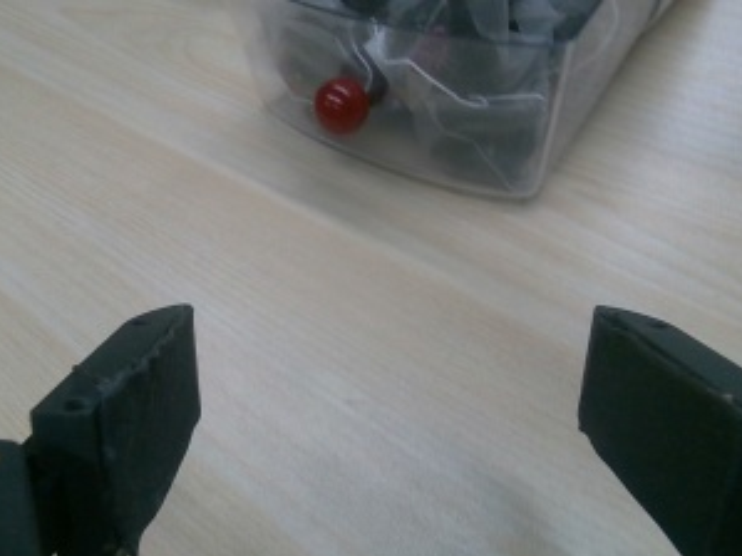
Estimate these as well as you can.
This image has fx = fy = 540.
- Distance of the small red ball at (341, 98) from the lens, in cm? No need to be exact.
- ~16 centimeters
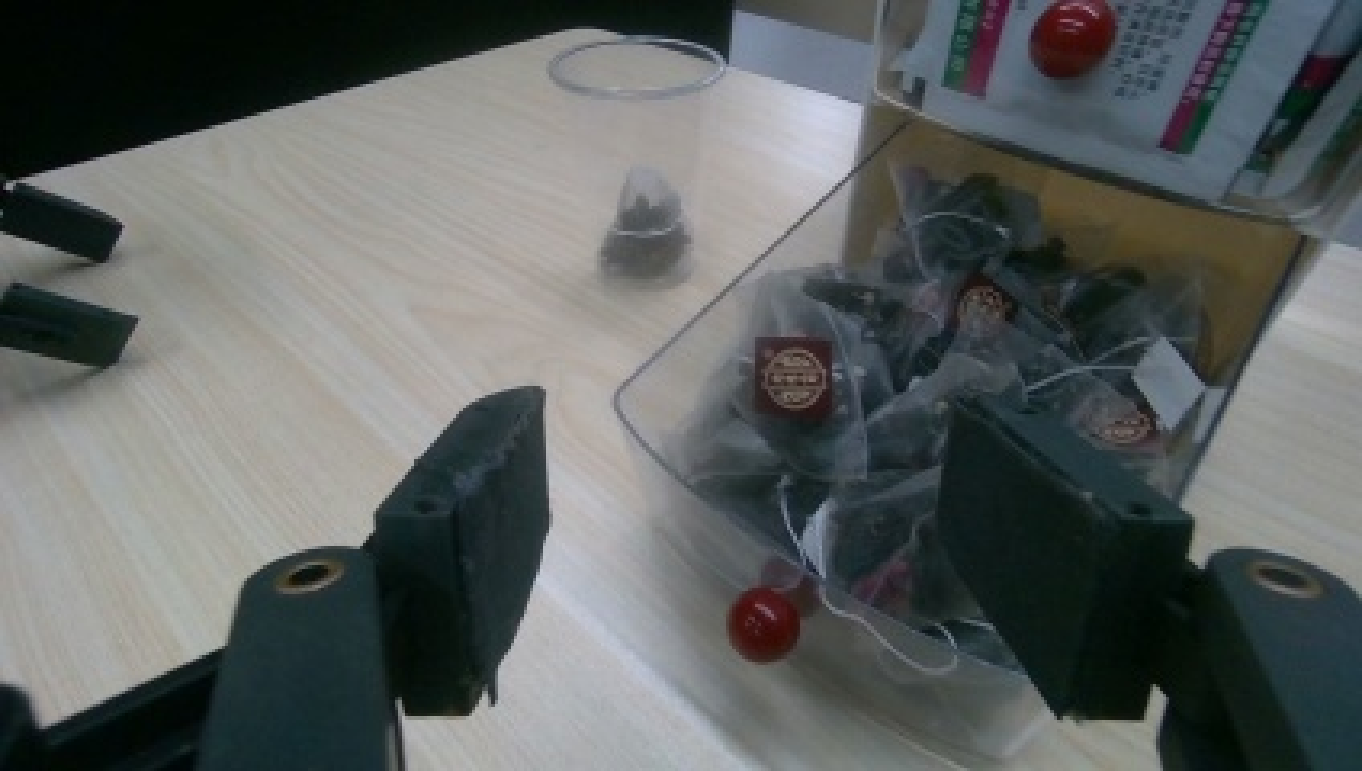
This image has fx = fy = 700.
- Distance of the small red ball at (762, 618) from the lens, in cm? No need to be exact.
- ~16 centimeters
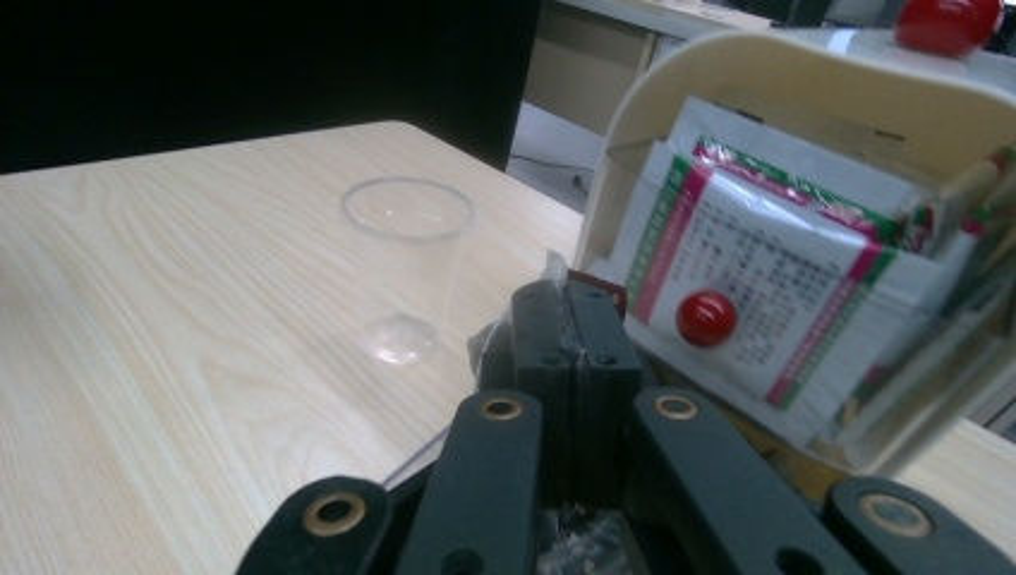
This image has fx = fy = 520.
- Distance of the small red ball at (708, 312) from the lens, in cm? No need to be exact.
- ~15 centimeters
